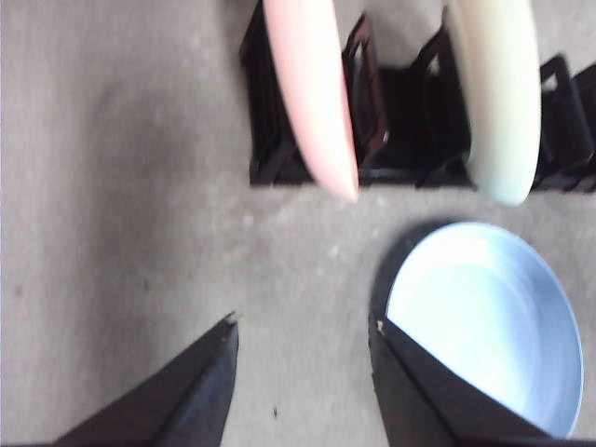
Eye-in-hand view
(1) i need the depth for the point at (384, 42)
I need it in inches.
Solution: 16.9 inches.
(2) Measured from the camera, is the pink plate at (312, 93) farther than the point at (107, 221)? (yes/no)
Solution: No.
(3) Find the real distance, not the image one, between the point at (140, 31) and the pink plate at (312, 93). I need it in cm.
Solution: 19.3 centimeters.
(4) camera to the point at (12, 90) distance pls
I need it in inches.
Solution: 11.4 inches.
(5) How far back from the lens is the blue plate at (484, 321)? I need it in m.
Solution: 0.379 meters.
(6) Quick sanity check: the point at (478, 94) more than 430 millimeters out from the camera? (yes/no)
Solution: No.
